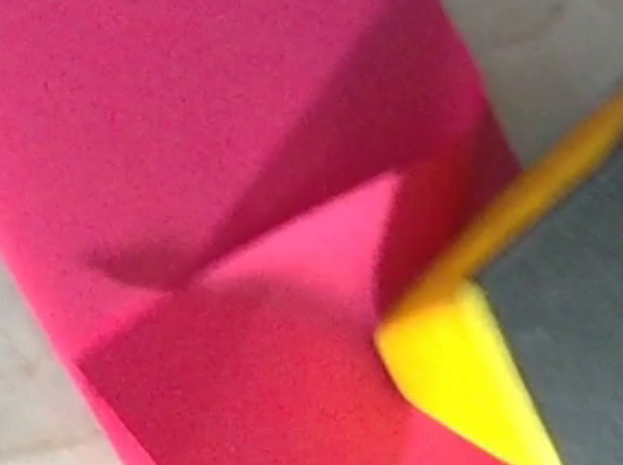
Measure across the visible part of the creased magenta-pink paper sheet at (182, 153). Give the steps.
True size ~ 9.2 cm
Edge pixels: (5, 257), (438, 5)
Size in the image = sqrt((438 - 5)**2 + (257 - 5)**2) = 501 px
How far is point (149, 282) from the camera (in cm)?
14.2
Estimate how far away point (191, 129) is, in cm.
14.6
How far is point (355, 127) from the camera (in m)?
0.160
